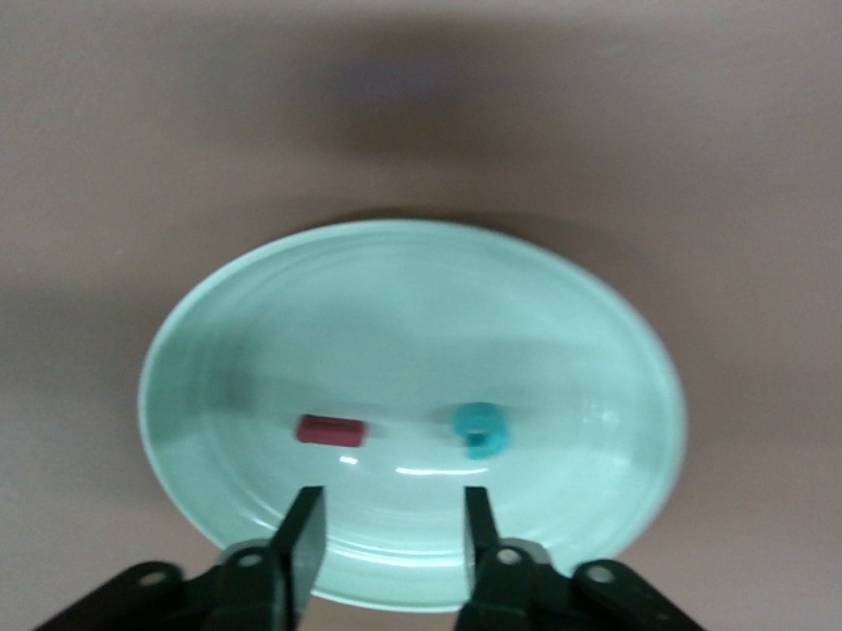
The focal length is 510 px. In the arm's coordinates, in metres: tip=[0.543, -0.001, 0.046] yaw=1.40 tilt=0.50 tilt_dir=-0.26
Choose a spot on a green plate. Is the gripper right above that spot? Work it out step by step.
Green plate: at (392, 322)
Spot straight below the gripper: (404, 410)
Offset right in the image ~ -0.002 m
Offset up in the image ~ 0.042 m
Image right, in the arm's axes = (cos(yaw), sin(yaw)) = (cos(1.40), sin(1.40)) = (0.170, 0.985)
Image up, in the arm's axes = (-sin(yaw), cos(yaw)) = (-0.985, 0.170)
Move = offset right * image right + offset up * image up = -0.002 * (0.170, 0.985) + 0.042 * (-0.985, 0.170) = (-0.042, 0.005) m
New position = tip + move = (0.543, -0.001) + (-0.042, 0.005) = (0.501, 0.004) m
Distance to move = sqrt((-0.042)**2 + 0.005**2) = 0.042 m
Lined up (within 0.02 m)? 0.042 >= 0.02, so no
